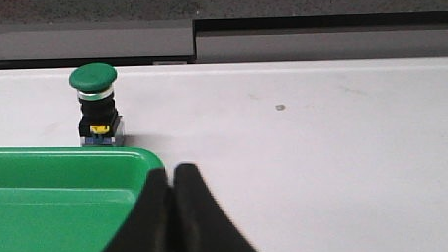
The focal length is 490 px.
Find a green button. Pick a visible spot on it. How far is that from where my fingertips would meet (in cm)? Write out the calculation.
Where the fingertips would meet: at (180, 204), depth: about 11.7 cm
Green button: at (93, 77), depth: about 38.3 cm
Ahead = object depth - fingertip depth = 38.3 - 11.7 = 26.6 cm
Right of the fingertips: about -6.2 cm
Down from the fingertips: about -2.6 cm
Distance = sqrt(ahead^2 + right^2 + down^2) = sqrt(26.6^2 + (-6.2)^2 + (-2.6)^2) = 27.4 cm
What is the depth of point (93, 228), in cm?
34.5
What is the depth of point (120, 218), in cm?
35.3
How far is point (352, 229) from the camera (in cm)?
32.9
